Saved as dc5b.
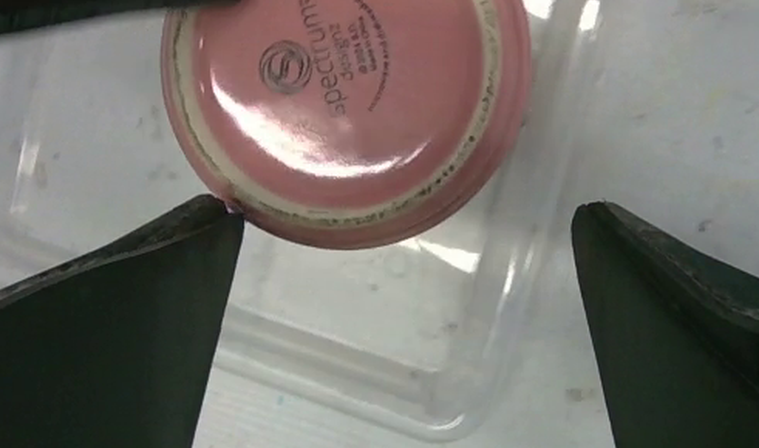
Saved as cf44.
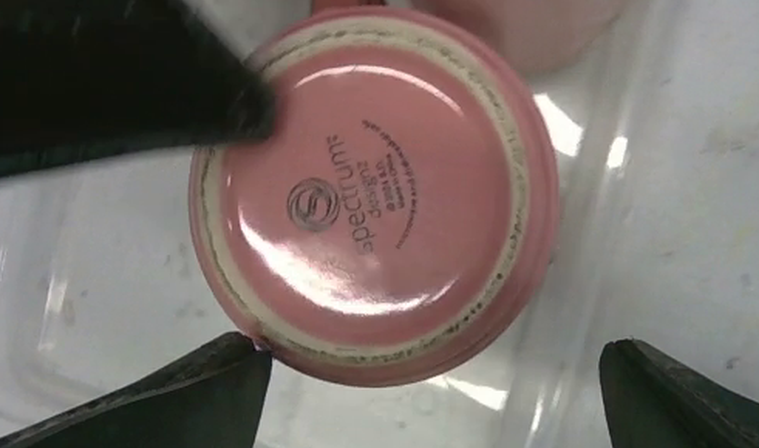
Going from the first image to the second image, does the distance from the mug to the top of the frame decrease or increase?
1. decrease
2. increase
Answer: 2
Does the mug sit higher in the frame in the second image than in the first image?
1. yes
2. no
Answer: 2
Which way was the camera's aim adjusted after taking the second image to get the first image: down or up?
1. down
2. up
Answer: 1
